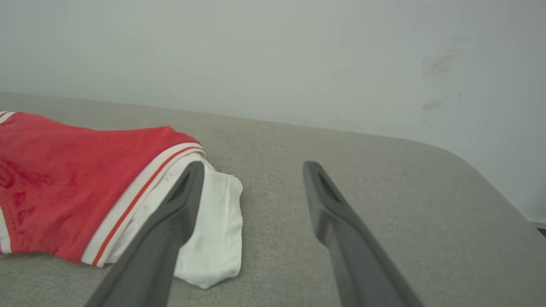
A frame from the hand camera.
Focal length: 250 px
Question: Depth check: is pixel x=75, y=255 in front of pixel x=450, y=188 from the camera's point of view? True or false?
Answer: true

Question: Could you estimate how far pixel x=330, y=24 is from the camera (centimetres)?
Answer: Pixel x=330, y=24 lies at roughly 52 centimeters from the camera.

Question: Compared to pixel x=124, y=147, how much farther from the lens is pixel x=232, y=13 (centimetres)?
Answer: Pixel x=232, y=13 is farther from the camera than pixel x=124, y=147 by 28 centimeters.

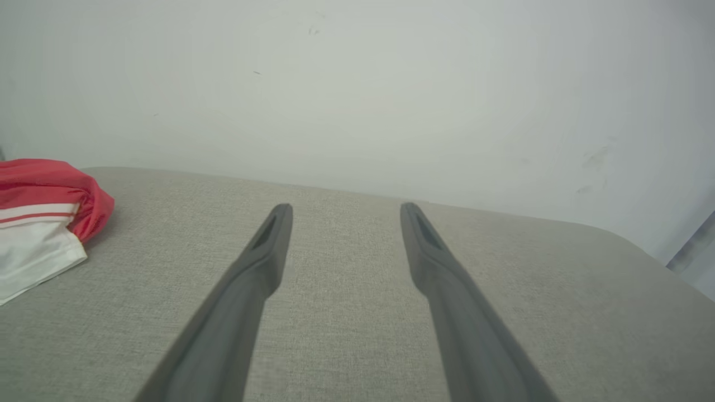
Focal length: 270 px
Question: Depth check: is pixel x=655, y=147 in front of pixel x=147, y=369 from the camera's point of view? True or false?
Answer: false

Question: Could you estimate how far pixel x=493, y=286 is from the camera (centimetres)?
Answer: Pixel x=493, y=286 lies at roughly 33 centimeters from the camera.

Question: Compared to pixel x=158, y=240, how much farther from the lens is pixel x=340, y=216 (centimetres)?
Answer: Pixel x=340, y=216 is farther from the camera than pixel x=158, y=240 by 11 centimeters.

